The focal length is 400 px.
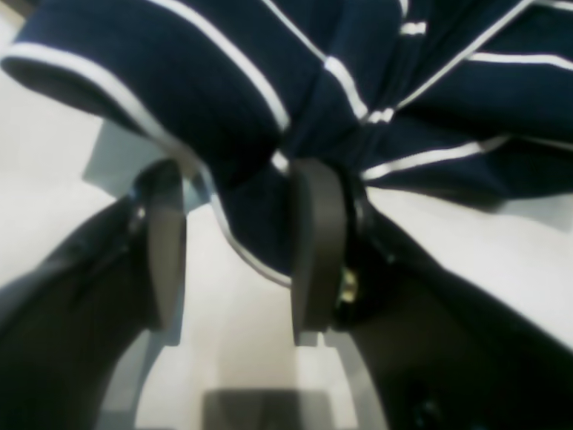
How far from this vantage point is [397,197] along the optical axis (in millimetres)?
136

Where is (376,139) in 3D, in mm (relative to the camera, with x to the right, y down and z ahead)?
(27, -23, 125)

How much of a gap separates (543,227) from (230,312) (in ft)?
0.37

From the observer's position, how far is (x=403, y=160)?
0.13 metres

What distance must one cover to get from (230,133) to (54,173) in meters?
0.06

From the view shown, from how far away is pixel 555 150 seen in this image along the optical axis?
0.443 feet

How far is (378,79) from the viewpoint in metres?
0.12

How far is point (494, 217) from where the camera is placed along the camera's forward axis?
146 millimetres

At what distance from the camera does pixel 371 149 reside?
0.409 ft

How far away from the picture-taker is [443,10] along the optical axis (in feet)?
0.43

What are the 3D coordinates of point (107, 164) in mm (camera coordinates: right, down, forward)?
(-56, -16, 121)

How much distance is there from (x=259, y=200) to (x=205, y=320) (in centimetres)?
4.1

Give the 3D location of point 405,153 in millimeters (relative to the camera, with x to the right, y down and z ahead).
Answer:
(36, -19, 128)

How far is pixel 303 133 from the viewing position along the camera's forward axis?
0.381 ft

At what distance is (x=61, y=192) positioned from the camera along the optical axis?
117 millimetres

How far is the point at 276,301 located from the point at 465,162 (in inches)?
2.84
